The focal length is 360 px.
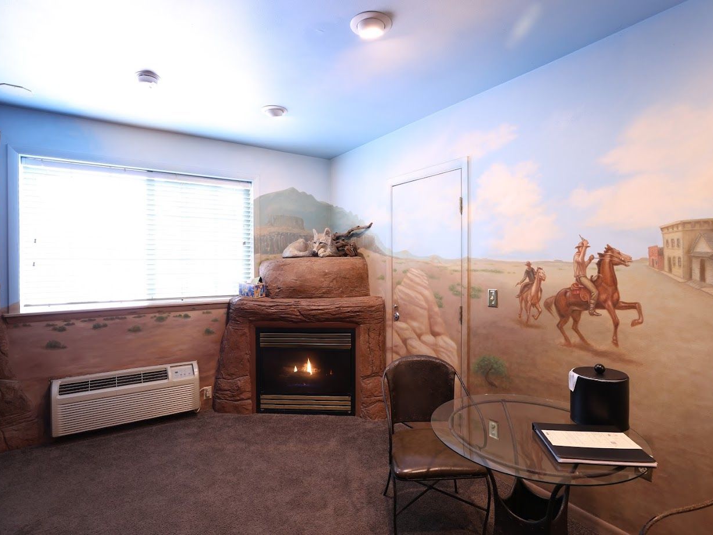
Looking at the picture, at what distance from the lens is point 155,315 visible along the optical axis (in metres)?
3.31

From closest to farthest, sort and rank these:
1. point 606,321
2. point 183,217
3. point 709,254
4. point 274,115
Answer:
point 709,254 → point 606,321 → point 274,115 → point 183,217

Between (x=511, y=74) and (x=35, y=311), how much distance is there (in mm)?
3928

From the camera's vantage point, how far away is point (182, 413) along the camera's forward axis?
11.1 ft

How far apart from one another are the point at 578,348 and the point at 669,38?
1.63 meters

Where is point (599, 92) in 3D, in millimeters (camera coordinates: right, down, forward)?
(1345, -969, 2041)

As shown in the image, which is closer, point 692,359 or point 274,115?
point 692,359

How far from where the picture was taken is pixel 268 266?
3.65m

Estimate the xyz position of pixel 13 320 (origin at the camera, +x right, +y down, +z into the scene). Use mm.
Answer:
(-2657, 410, 2754)

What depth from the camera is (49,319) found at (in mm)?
2871

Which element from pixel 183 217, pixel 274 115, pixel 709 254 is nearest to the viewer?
pixel 709 254

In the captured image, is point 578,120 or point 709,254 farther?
point 578,120

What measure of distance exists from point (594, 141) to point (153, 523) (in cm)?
325

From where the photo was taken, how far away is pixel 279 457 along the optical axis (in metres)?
2.69

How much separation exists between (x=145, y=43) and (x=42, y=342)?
2.43 meters

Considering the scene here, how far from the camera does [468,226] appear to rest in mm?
2766

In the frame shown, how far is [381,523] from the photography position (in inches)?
79.0

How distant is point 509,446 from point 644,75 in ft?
6.35

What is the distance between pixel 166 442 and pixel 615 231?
11.4ft

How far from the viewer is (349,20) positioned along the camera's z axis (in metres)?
1.85

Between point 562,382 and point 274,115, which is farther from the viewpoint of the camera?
point 274,115

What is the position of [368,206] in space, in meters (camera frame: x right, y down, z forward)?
(0.12, -0.63, 3.77)

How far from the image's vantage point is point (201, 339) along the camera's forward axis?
353 centimetres
